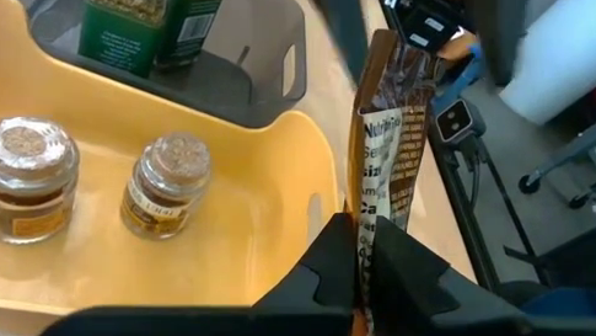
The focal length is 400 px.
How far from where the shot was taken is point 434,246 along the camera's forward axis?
0.369m

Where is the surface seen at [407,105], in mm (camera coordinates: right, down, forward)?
(29, -16, 104)

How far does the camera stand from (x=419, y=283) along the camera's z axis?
0.217ft

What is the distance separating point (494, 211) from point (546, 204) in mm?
627

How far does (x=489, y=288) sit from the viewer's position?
369 millimetres

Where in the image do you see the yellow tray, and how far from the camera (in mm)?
(272, 174), 273 mm

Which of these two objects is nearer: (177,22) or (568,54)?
(177,22)

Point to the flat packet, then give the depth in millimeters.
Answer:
(388, 150), 99 millimeters

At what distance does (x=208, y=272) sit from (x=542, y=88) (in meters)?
3.547

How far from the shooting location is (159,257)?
23.5 centimetres

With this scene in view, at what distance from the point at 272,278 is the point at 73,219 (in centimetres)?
11.8

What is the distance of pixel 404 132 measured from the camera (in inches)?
4.21

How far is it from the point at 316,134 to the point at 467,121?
0.275 metres

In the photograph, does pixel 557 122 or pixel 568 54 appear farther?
pixel 557 122

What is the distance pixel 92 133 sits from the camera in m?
0.249

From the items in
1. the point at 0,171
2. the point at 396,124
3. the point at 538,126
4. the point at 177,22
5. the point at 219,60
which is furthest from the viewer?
the point at 538,126

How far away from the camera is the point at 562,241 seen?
2345 mm

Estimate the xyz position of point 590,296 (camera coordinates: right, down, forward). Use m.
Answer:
(0.519, 0.227, 0.682)

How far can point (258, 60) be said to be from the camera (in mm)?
369
